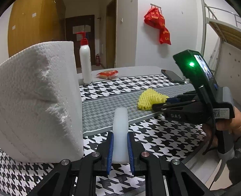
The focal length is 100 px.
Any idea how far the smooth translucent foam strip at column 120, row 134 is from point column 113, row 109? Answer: I'd say 12.6 centimetres.
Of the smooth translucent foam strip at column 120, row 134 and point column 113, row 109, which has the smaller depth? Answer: The closer one is the smooth translucent foam strip at column 120, row 134.
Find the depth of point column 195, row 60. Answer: 9.7 centimetres from the camera.
